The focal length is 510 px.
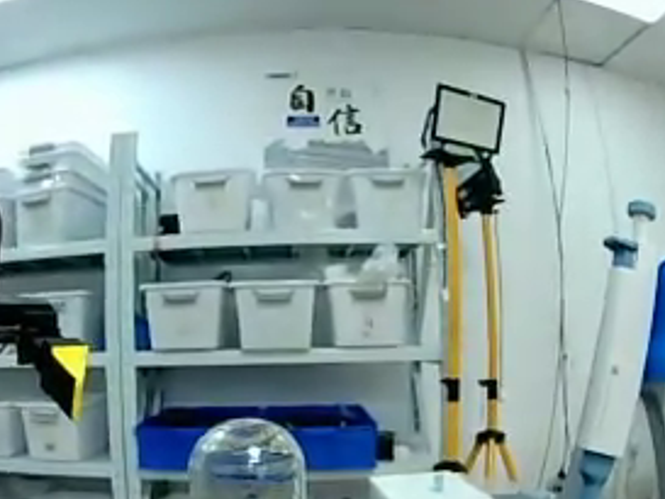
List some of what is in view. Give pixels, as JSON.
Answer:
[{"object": "test tube", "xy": [247, 485]}]

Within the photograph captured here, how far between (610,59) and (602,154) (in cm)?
66.8

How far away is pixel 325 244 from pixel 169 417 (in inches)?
38.02

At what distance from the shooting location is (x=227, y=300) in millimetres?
1773

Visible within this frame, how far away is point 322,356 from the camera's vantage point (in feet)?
5.67

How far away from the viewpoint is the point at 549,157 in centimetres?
262.3

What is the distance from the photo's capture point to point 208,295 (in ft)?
5.61

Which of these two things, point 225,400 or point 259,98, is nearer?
point 225,400

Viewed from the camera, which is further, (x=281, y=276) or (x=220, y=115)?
(x=220, y=115)

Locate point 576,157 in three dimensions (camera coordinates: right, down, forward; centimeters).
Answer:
(137.3, -57.6, 265.6)

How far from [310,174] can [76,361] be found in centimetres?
171.5

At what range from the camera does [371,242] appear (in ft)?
6.08

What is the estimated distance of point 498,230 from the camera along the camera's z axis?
8.191 ft

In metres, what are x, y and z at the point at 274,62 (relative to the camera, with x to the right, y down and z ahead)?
(-0.269, -0.986, 2.550)

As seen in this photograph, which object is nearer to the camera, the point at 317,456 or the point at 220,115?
the point at 317,456

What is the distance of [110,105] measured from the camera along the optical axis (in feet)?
7.95

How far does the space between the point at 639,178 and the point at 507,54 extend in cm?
104.2

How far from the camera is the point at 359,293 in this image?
1750 millimetres
